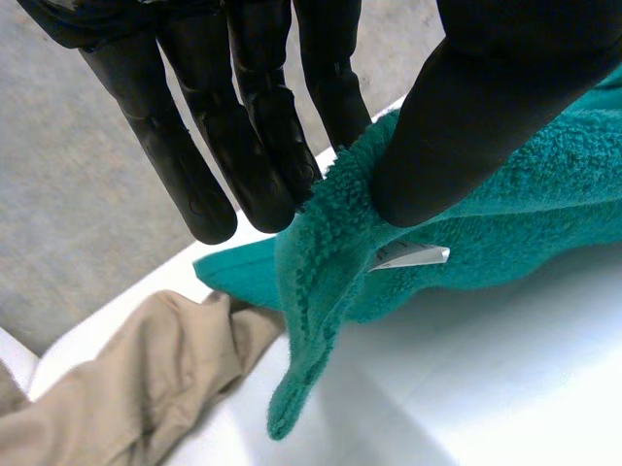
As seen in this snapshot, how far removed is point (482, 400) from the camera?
0.218m

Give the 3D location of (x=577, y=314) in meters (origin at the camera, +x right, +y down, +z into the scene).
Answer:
(0.163, 0.048, 0.232)

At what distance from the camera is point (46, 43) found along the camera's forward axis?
544 millimetres

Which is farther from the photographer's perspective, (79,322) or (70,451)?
(79,322)

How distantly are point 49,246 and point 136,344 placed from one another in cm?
41.9

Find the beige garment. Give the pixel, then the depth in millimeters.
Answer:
[127,389], 274 millimeters

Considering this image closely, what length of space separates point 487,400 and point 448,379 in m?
0.026

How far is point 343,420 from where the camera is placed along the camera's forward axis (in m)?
0.249

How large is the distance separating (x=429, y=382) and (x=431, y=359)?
0.017 metres

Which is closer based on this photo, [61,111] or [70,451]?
[70,451]

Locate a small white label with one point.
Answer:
(413, 254)

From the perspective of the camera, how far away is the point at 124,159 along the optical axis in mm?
623

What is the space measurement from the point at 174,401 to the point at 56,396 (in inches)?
3.54

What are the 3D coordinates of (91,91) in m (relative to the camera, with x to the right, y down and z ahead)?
(-0.338, -0.223, 0.581)

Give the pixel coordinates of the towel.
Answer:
(505, 223)

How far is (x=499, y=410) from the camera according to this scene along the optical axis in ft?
0.686

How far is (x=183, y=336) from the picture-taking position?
32.6 centimetres

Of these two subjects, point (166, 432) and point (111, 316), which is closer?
point (166, 432)

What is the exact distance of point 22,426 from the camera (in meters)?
0.279

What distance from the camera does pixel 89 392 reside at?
0.926 ft
